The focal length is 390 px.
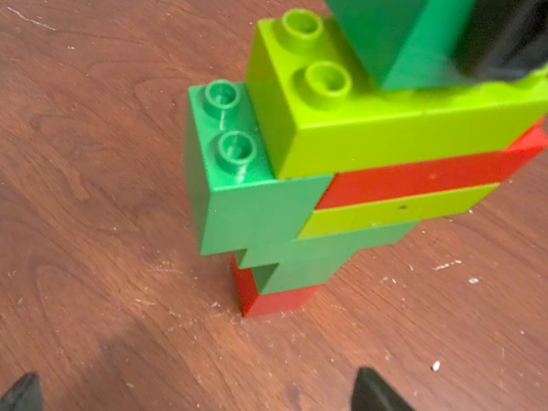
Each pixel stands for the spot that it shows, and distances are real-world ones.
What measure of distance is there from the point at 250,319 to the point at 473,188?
0.430ft

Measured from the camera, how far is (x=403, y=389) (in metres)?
0.217

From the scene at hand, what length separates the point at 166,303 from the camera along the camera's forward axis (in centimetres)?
20.6

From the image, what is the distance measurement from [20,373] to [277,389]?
0.124 meters

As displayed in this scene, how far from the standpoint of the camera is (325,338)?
219 mm

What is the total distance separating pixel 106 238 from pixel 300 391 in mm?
126

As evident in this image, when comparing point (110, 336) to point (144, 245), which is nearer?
point (110, 336)

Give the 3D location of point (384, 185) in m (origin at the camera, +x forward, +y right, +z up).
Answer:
(0.105, 0.027, 0.005)

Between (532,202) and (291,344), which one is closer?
(291,344)

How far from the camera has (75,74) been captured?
0.264 meters

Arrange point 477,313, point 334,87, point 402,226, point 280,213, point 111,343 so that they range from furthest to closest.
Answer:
point 477,313, point 111,343, point 402,226, point 280,213, point 334,87

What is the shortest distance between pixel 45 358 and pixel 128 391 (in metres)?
0.043

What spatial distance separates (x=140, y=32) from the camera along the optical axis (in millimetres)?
297

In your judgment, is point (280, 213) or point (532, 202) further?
point (532, 202)

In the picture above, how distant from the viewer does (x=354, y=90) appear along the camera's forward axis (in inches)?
3.21

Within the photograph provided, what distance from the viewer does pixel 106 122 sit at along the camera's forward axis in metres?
0.250

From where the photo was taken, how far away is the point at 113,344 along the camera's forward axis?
19.1cm

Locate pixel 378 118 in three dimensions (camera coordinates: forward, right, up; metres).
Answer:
(0.080, 0.020, 0.016)

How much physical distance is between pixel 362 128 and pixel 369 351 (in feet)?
0.545

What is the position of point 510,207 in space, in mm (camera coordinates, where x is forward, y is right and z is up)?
(288, 150, 1)

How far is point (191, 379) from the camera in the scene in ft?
0.636

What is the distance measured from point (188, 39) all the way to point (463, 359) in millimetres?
271

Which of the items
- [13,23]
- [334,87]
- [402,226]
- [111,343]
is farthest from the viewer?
[13,23]
